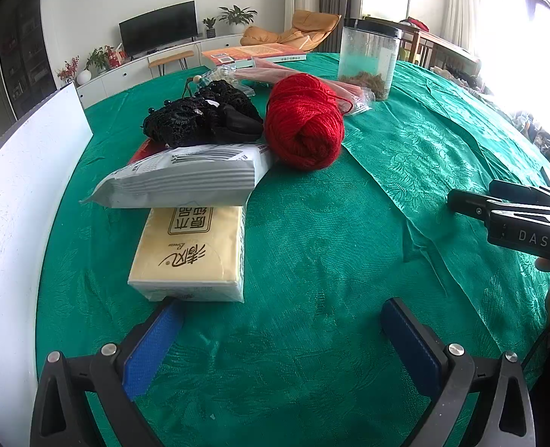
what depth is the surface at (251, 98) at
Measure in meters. 0.266 meters
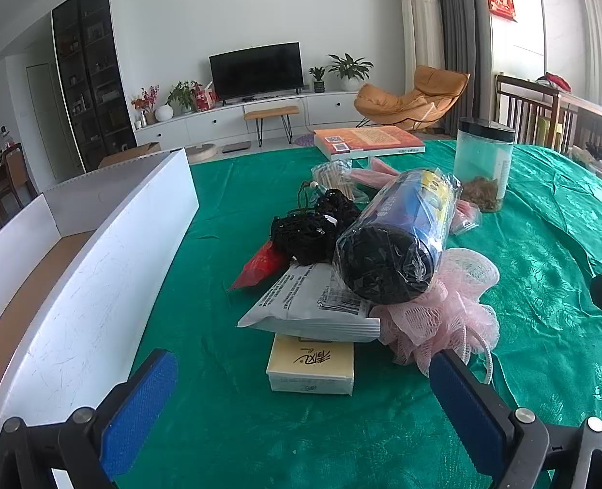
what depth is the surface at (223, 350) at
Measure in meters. 0.219 meters
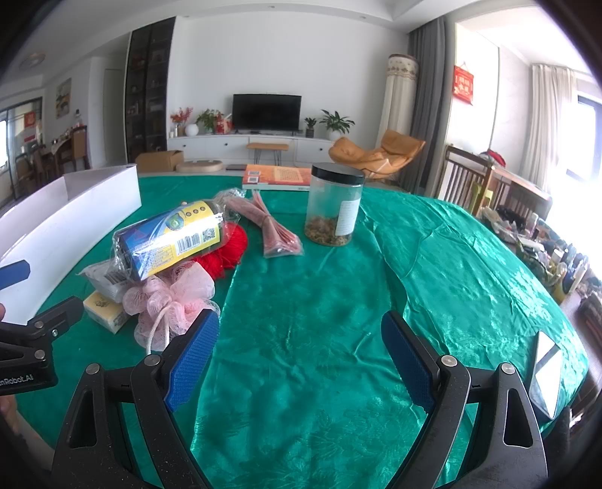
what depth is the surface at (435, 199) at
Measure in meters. 0.683 meters
